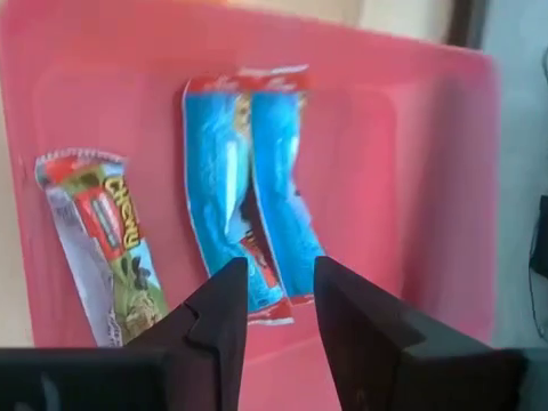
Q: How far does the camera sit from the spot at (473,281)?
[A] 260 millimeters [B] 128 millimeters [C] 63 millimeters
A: [A] 260 millimeters
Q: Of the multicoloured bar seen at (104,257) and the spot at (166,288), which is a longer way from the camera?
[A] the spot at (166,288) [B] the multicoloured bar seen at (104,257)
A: [A] the spot at (166,288)
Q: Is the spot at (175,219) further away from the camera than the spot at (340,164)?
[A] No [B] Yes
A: [A] No
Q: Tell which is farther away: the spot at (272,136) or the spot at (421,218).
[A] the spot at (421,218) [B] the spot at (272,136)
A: [A] the spot at (421,218)
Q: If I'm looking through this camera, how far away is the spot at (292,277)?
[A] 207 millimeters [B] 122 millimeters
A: [A] 207 millimeters
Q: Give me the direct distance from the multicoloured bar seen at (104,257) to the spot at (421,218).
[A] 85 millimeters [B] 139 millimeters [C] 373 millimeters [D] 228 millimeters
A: [D] 228 millimeters
